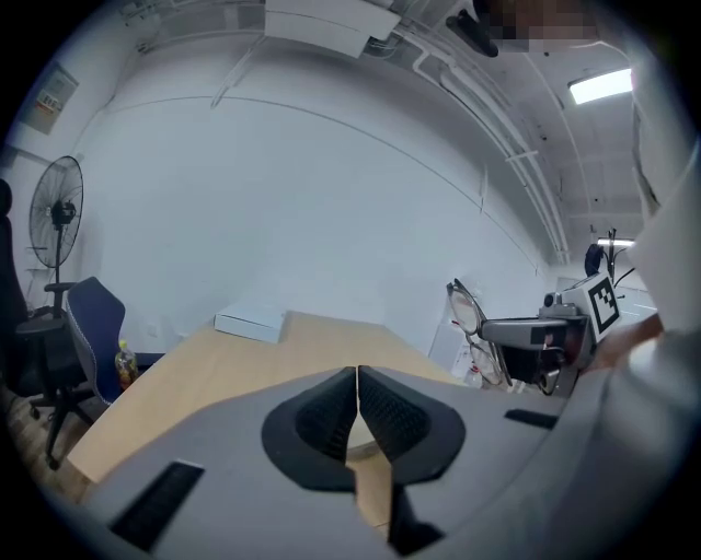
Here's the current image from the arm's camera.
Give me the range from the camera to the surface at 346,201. 101.7cm.
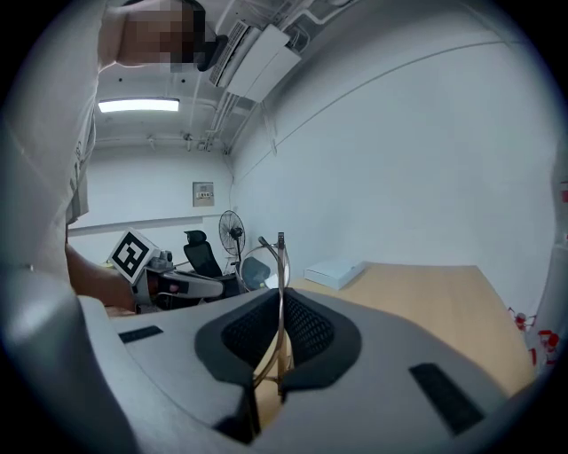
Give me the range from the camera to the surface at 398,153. 62.3cm.
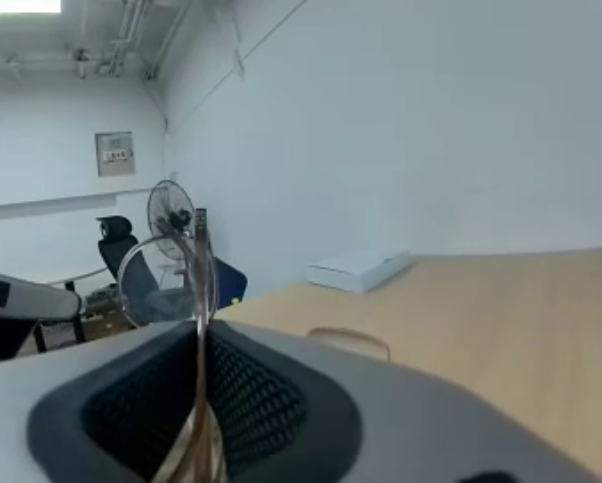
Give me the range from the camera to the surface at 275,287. 195.2cm.
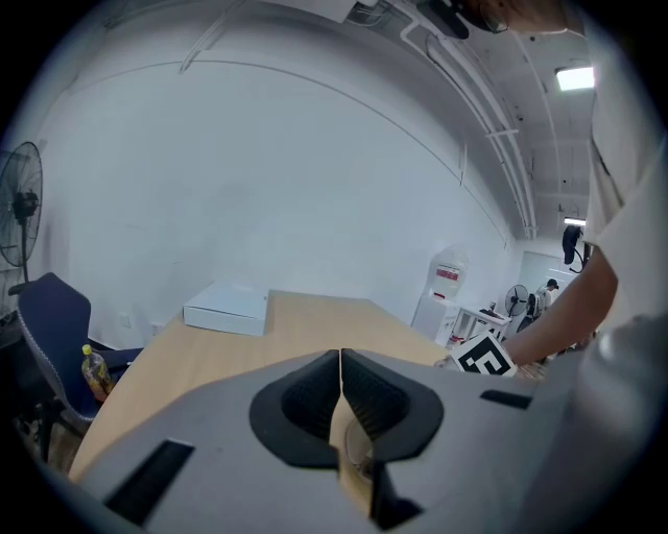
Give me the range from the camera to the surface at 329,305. 84.7cm.
